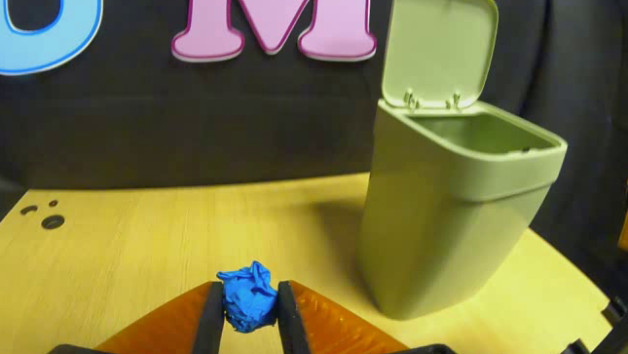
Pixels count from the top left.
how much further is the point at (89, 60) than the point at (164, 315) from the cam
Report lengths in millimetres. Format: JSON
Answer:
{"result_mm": 254}
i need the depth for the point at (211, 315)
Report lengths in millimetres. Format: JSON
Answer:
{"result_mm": 107}
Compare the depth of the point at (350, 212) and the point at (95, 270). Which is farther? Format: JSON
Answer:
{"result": "point at (350, 212)"}
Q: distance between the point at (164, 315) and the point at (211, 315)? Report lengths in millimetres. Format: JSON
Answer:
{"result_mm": 19}
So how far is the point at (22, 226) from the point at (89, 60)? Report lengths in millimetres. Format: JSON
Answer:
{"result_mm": 418}
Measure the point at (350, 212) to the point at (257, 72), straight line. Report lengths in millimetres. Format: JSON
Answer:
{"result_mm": 357}
